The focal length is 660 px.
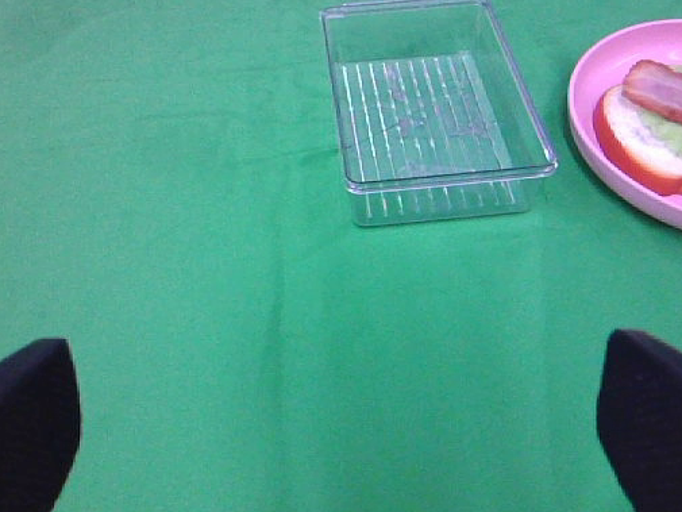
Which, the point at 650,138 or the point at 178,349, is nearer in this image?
the point at 178,349

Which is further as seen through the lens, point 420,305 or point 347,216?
point 347,216

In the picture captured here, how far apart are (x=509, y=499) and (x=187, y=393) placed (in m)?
0.181

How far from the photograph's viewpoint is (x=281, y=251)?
0.438 metres

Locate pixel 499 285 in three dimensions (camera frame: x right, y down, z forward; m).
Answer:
(0.099, 0.018, 0.420)

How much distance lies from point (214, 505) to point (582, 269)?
0.847ft

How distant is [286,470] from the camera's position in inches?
14.14

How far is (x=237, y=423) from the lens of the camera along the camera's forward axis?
374 mm

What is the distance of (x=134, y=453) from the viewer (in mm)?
366

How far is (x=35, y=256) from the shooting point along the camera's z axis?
0.440m

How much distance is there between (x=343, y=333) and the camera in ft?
1.322

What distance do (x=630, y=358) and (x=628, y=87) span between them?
0.414 metres

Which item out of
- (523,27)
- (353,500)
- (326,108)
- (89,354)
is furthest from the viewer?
(523,27)

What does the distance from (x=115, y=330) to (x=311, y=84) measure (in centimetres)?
24.8

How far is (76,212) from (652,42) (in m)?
0.453

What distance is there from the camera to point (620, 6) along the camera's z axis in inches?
22.91

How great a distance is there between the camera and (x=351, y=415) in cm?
37.5

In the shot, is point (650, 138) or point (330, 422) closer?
point (330, 422)

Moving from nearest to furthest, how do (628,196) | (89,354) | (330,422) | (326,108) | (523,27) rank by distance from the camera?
(330,422) → (89,354) → (628,196) → (326,108) → (523,27)

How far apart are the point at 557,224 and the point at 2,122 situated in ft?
1.377

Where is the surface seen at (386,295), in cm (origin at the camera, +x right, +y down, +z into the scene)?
(2.9, 2.4, 41.8)

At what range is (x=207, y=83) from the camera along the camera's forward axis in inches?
21.04

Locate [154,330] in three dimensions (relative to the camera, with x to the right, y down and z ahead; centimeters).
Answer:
(-11.2, 4.4, 40.7)
